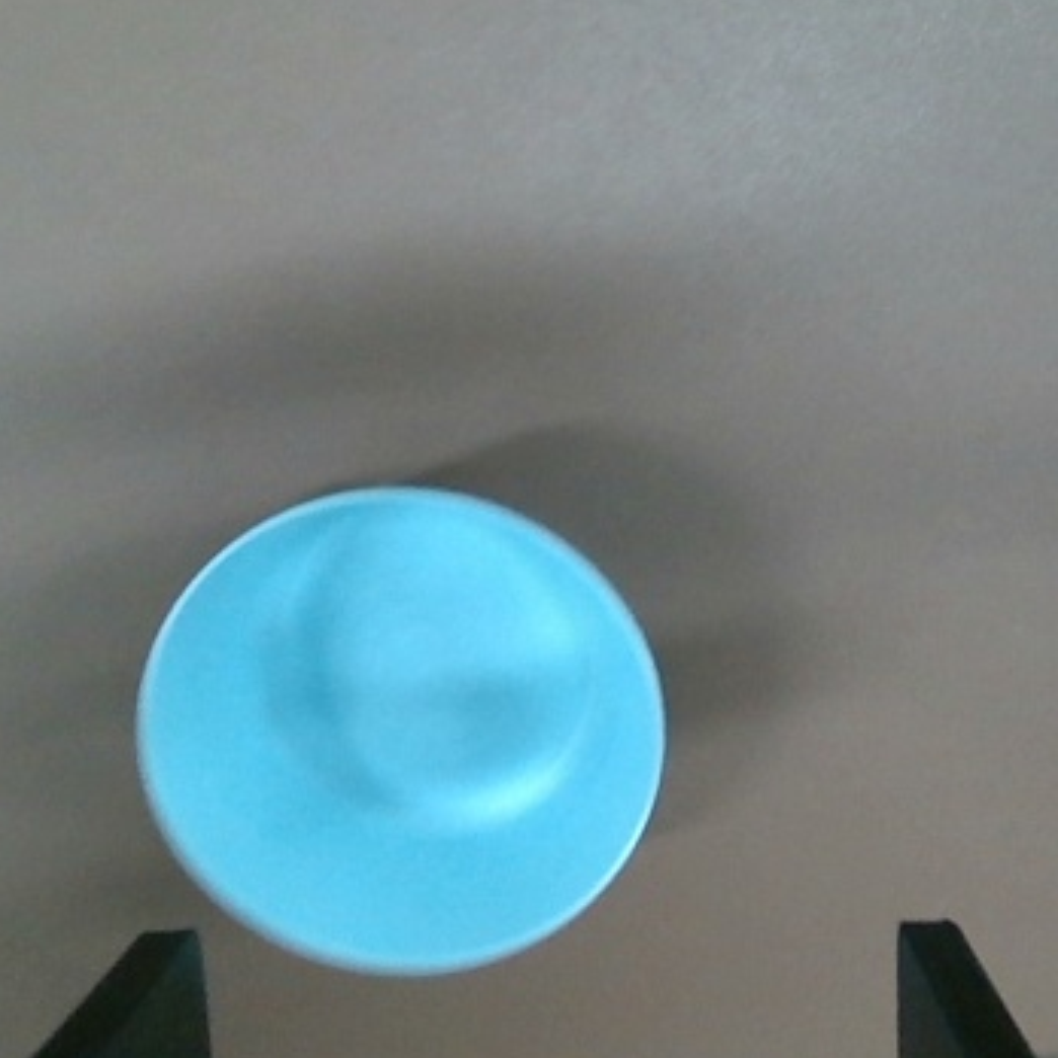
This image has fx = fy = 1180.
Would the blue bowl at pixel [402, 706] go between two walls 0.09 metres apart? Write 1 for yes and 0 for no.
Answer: 0
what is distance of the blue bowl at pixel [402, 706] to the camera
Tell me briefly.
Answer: Roughly 0.318 metres.
